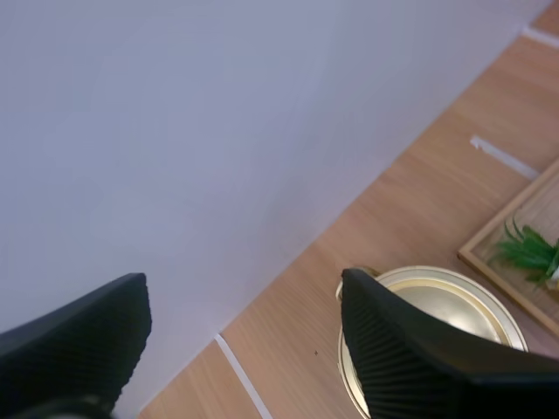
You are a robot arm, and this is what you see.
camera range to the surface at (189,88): 224 mm
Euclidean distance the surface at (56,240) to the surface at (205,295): 206 mm
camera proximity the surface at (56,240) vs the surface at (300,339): the surface at (56,240)
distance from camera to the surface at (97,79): 186 mm
